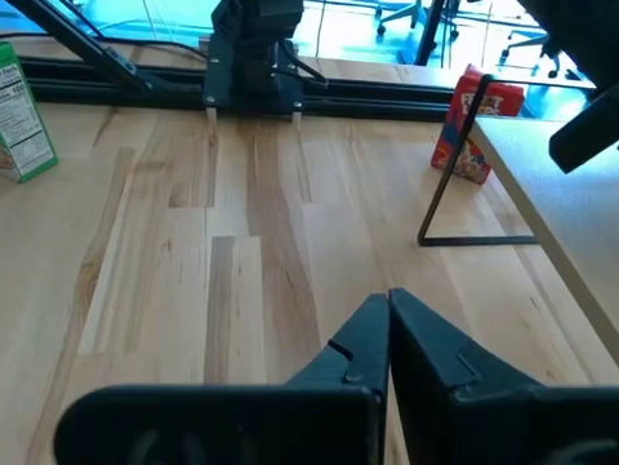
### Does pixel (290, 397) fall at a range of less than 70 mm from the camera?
Yes

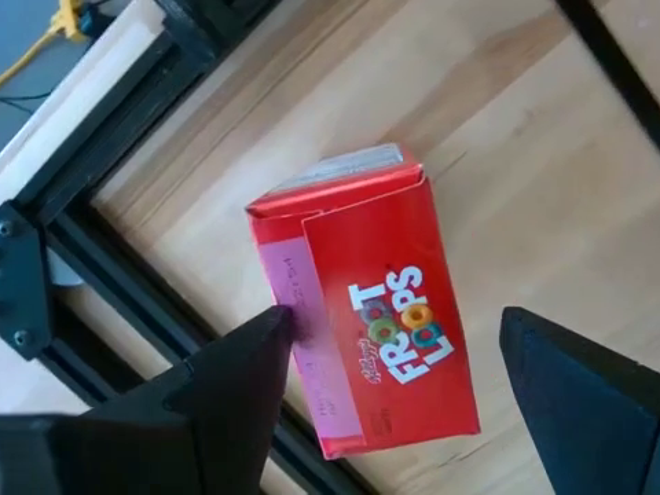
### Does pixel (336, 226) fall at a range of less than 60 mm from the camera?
No

